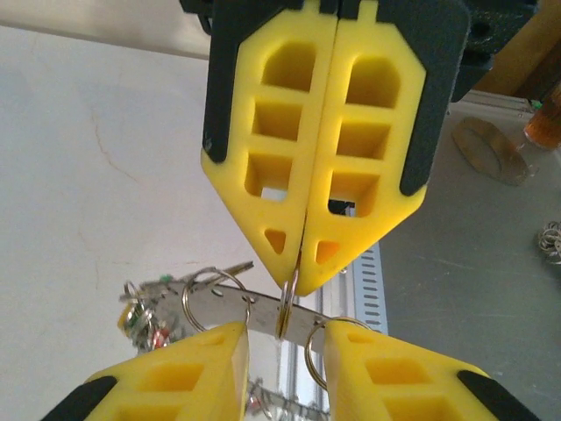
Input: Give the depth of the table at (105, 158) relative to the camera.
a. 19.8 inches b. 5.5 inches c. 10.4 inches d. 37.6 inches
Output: a.
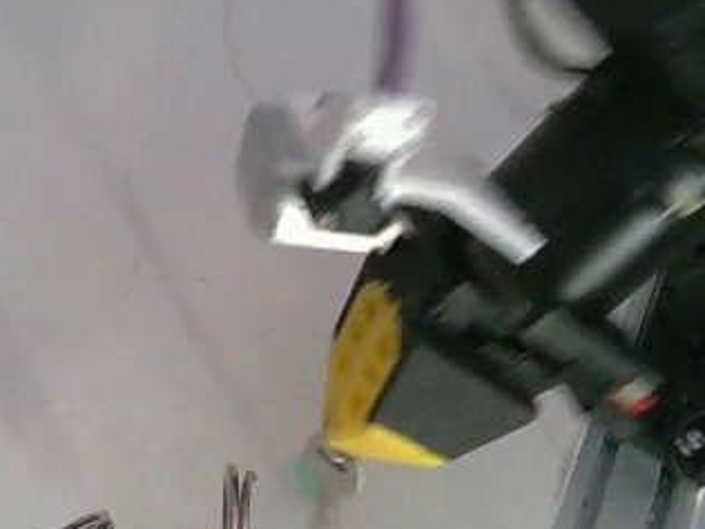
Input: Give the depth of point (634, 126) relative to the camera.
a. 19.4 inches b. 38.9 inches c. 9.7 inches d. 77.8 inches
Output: c.
